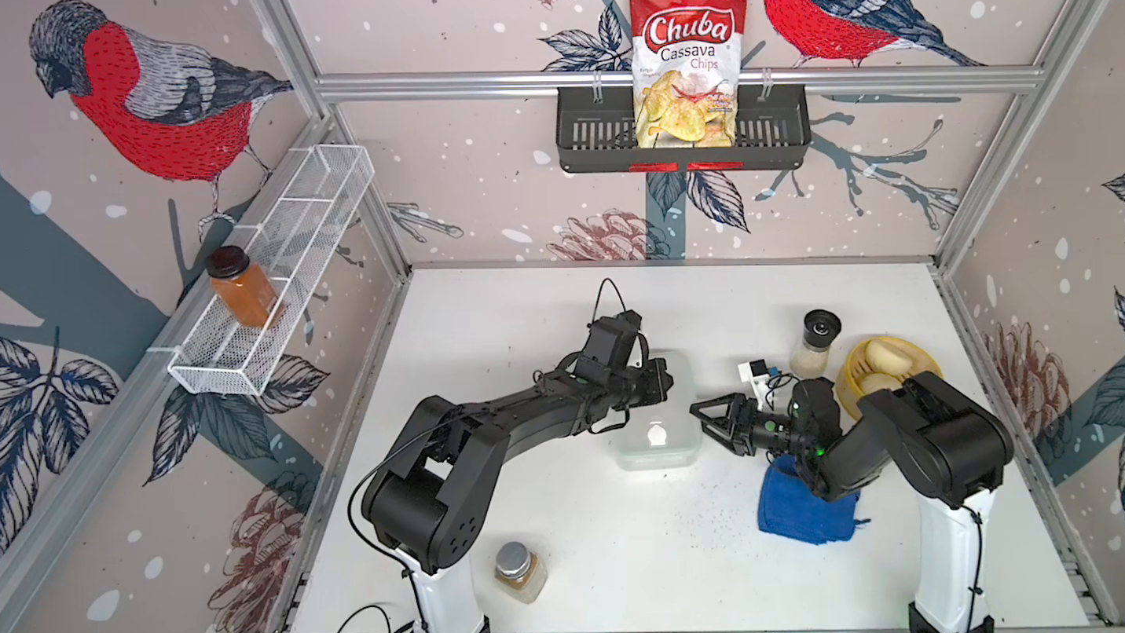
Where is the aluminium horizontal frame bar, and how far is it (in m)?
(346, 85), 0.956 m
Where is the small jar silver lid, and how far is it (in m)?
(514, 560), 0.740 m
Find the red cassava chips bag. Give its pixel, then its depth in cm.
(686, 35), 86.4 cm
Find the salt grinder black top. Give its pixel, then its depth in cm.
(822, 327), 97.7 cm
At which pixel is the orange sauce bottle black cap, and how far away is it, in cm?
(241, 288), 67.3 cm
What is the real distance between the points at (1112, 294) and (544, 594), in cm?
92.7
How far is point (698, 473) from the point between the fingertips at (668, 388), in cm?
14.5
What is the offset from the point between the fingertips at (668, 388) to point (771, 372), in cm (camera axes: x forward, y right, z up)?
-1.8, 16.7, 2.8
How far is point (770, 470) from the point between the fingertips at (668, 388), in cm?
20.8
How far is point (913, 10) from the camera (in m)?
0.90
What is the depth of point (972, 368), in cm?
107.3
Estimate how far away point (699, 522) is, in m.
0.88
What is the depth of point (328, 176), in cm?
94.6
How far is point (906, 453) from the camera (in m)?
0.57
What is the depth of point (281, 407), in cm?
88.8
